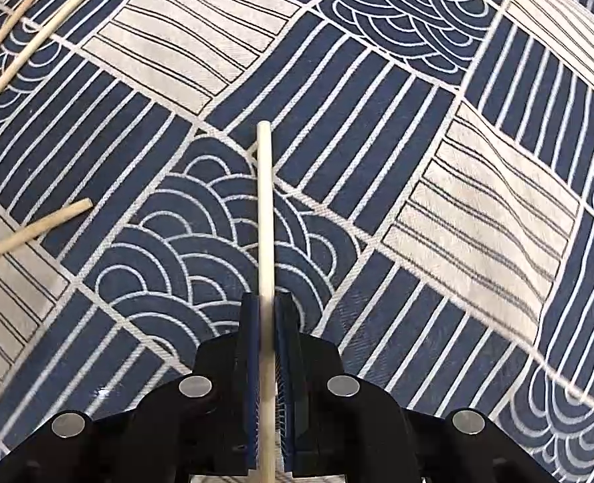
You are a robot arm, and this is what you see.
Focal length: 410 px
estimated 3D distance, the cloth near (458,136) to the spot at (387,120)	30mm.
depth reading for the spot at (274,140)	143mm.
sensor-to-cloth near (458,136) distance	149mm.
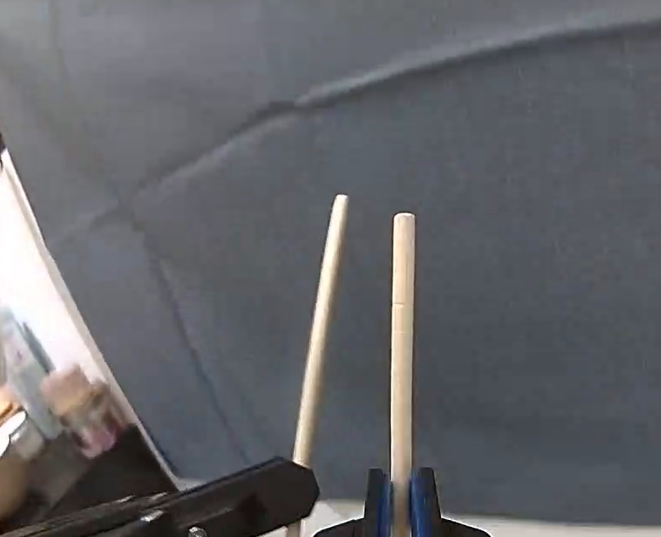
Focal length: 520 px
estimated 3D distance, the spot at (137,84) to the spot at (287,138)	135mm.
depth reading for the spot at (119,291)	458mm.
sensor-to-spot at (562,388) distance	264mm.
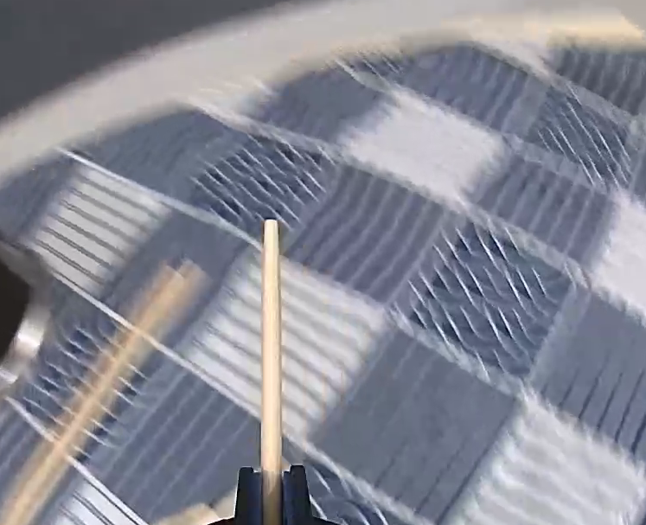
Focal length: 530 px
estimated 3D distance, the spot at (437,253) to the spot at (53,419)	216mm.
depth reading for the spot at (130,212)	308mm.
sensor-to-spot at (223,410) distance	236mm.
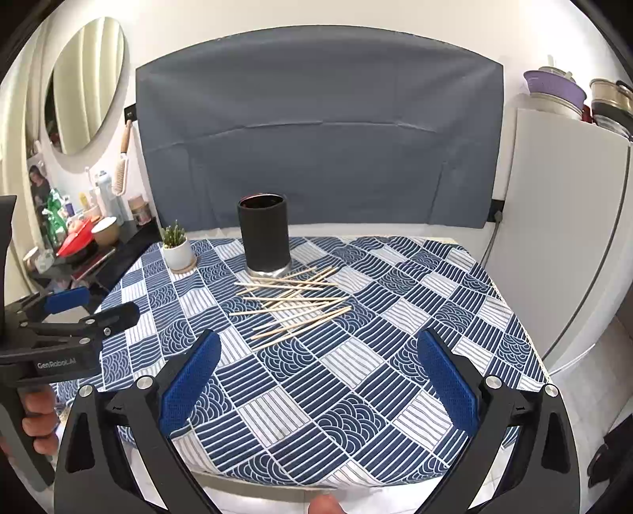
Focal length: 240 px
estimated 3D distance, the grey cloth near (316,138) to the spot at (314,416)	624mm.
depth reading for the grey cloth near (316,138)	592mm.
sensor-to-spot at (290,189) distance	678mm.
